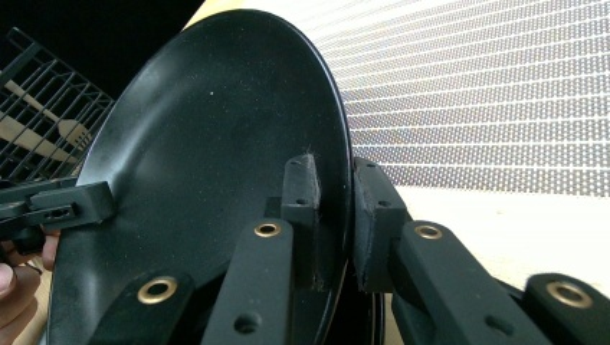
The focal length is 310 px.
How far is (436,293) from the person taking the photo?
5.4cm

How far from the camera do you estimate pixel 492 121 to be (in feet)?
0.500

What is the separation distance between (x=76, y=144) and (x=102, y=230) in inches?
8.48

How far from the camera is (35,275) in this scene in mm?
220

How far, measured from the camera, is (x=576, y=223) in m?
0.114

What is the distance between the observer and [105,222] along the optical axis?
0.695ft

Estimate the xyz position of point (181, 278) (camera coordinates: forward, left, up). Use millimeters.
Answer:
(60, 24, -21)

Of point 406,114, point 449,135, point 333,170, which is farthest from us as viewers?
point 406,114

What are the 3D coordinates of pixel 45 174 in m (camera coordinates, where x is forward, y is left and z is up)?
(0.347, 0.290, -0.003)

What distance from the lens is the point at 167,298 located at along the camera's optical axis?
2.19 inches

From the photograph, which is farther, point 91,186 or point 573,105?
point 91,186

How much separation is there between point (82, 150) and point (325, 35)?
0.317 meters

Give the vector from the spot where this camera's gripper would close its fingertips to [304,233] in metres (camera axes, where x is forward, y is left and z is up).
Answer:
(-0.036, 0.009, -0.008)

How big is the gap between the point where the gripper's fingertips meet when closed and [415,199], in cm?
6.0

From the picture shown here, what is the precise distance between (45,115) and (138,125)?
187 mm

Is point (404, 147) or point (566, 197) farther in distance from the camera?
point (404, 147)

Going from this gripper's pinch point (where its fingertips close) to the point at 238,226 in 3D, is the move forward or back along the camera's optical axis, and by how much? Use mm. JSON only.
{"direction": "forward", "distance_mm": 48}

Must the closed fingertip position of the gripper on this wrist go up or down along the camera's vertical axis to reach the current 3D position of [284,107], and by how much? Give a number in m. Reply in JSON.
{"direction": "up", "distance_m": 0.039}

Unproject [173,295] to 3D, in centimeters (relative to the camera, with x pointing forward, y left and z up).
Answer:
(5.6, 2.4, -2.2)

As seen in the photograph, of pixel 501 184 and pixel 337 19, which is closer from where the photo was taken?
pixel 501 184

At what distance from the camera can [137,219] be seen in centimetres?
20.6

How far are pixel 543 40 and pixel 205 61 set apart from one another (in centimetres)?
19.1

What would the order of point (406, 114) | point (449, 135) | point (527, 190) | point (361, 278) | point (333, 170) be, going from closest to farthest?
point (361, 278), point (333, 170), point (527, 190), point (449, 135), point (406, 114)

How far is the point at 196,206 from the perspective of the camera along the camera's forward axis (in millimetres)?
183

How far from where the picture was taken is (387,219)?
74 millimetres

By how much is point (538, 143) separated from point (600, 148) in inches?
0.78

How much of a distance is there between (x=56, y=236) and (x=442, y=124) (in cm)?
27.3
